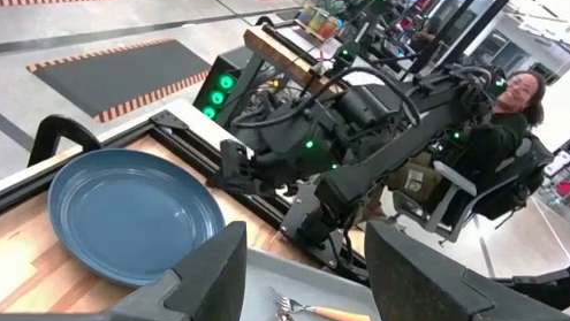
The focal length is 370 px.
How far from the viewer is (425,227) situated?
7.181 ft

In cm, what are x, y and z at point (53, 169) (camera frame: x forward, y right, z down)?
(51.5, -32.7, 1.3)

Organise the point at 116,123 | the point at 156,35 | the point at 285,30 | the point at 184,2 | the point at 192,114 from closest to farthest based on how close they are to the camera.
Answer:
1. the point at 192,114
2. the point at 285,30
3. the point at 116,123
4. the point at 156,35
5. the point at 184,2

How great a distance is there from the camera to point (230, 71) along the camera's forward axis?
231.6cm

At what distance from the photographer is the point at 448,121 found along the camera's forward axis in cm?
59.4

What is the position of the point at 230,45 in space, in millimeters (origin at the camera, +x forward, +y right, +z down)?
(3972, -575, -1213)

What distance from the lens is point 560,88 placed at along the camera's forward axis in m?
4.642

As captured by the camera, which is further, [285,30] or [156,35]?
[156,35]

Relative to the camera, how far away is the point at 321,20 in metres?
2.166

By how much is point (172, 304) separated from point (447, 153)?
2096 mm

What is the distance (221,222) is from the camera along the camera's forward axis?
58.8cm

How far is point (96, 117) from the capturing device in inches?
79.80

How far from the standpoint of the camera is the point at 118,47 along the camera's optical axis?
8.898ft

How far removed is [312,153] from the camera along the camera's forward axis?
0.478m

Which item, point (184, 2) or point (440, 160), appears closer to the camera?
point (440, 160)

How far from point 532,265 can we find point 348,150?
4189 millimetres

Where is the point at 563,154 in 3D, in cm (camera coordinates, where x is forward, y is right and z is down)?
(491.5, 363.9, -7.3)

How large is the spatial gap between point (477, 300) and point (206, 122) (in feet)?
2.678

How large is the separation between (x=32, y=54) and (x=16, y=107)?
0.540 metres

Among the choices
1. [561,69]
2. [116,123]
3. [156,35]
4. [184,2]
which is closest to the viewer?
[116,123]

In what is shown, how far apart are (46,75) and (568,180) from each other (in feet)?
19.239

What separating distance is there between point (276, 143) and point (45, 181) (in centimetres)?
32.0

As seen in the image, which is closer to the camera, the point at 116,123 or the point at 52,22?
the point at 116,123
